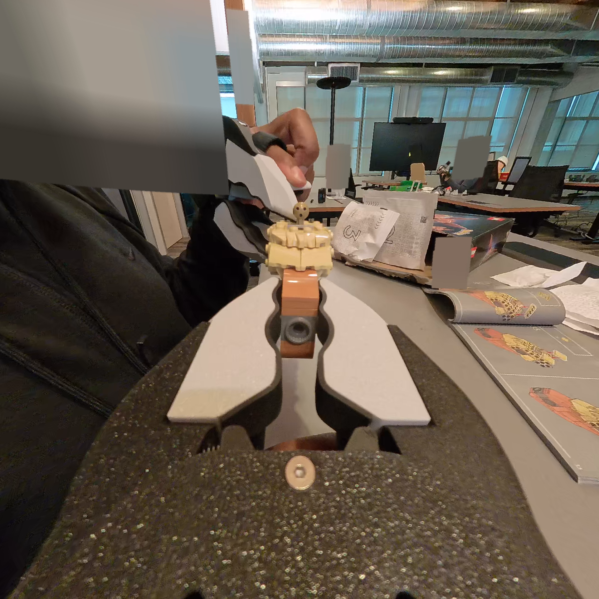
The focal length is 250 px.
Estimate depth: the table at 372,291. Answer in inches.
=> 16.9
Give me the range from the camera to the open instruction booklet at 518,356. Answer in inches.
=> 10.7
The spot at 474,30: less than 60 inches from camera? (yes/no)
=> No
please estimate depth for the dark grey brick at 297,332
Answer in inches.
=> 4.6
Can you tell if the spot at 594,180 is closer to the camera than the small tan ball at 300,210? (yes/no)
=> No
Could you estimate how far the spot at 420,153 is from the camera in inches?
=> 133.9
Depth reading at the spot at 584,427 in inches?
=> 7.8
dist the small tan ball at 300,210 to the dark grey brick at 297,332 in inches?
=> 3.1
